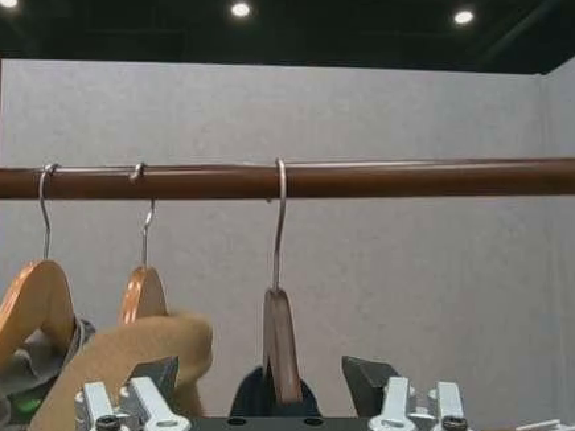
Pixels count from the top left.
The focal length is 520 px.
Point column 450, row 313 appears at a camera distance of 7 ft.
The camera is separated from point column 315, row 333 by 6 ft.
From the lens, point column 541, row 90 is about 7 ft away.
